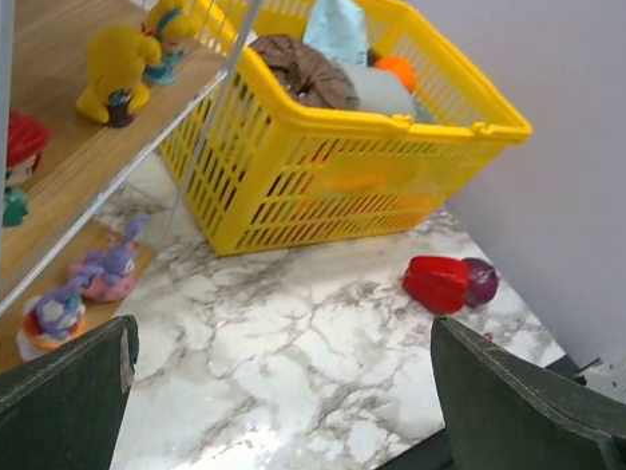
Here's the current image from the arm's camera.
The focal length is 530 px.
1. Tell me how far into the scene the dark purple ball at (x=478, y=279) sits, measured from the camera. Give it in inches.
30.7 in.
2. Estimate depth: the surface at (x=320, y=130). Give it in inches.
18.7 in.
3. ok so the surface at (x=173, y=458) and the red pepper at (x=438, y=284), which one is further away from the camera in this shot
The red pepper at (x=438, y=284).
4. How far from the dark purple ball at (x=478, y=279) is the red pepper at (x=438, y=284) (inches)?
3.5 in.
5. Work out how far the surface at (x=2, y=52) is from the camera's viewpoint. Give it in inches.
5.2 in.
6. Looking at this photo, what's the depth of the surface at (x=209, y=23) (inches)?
20.2 in.
